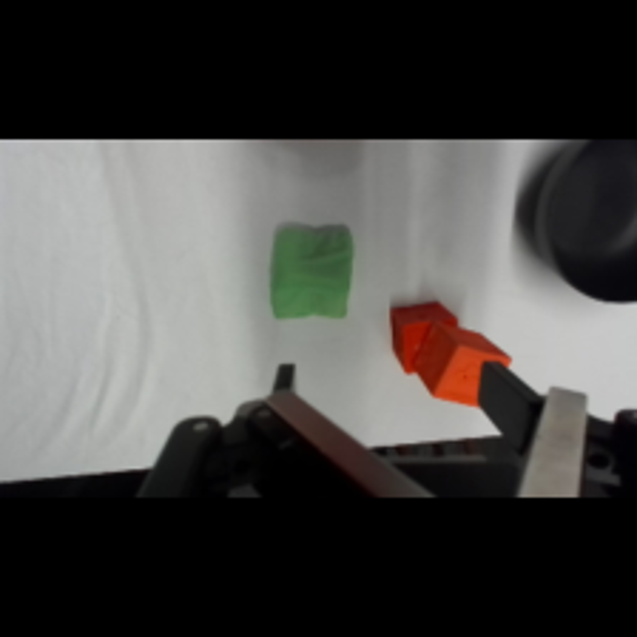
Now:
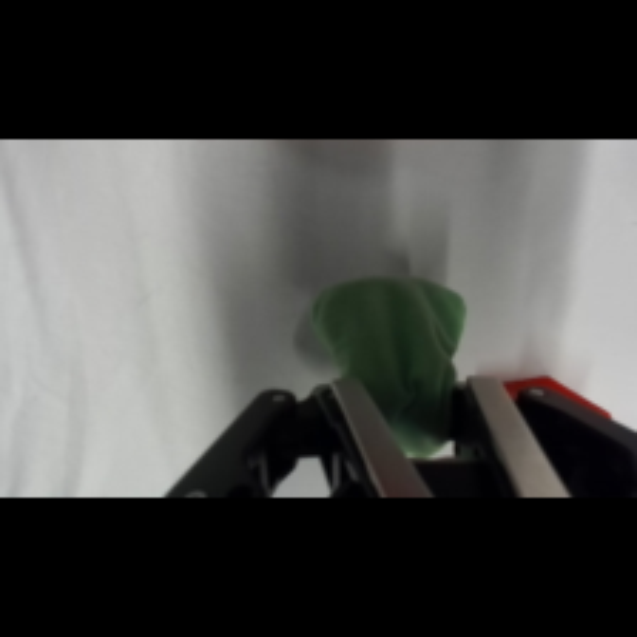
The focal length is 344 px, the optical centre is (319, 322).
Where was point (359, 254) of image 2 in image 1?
[310, 224]
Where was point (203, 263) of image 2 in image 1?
[216, 231]
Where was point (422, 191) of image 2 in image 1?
[347, 184]
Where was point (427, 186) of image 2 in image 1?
[350, 181]
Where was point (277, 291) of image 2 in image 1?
[261, 248]
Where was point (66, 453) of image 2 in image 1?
[137, 351]
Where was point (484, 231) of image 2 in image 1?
[388, 208]
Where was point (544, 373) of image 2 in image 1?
[435, 300]
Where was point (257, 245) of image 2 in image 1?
[248, 220]
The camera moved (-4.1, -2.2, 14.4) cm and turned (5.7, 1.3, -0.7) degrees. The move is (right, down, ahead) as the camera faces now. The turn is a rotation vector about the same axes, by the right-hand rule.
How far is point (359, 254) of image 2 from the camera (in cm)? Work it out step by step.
Match in image 1: (310, 224)
Lens distortion: small
With the camera's turn undone = (310, 224) rotated by (-5.7, -1.3, 0.7) degrees = (303, 260)
Disparity in x = 303 − 359 = -56 px
Pixels from centre = 303 − 319 = -16 px
Depth = (focal length × move right − pixels from centre × move ahead) / disparity = (344 × (-4.1) − (-16) × 14.4) / (-56) = (-1410.4 − (-230.4)) / (-56) = -1180 / (-56) = 21.1 cm
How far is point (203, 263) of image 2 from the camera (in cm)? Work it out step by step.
Match in image 1: (216, 231)
Lens distortion: small
With the camera's turn undone = (216, 231) rotated by (-5.7, -1.3, 0.7) degrees = (211, 265)
Disparity in x = 211 − 203 = 8 px, too small to triangulate
Depth by eye ≈ 21.1 cm
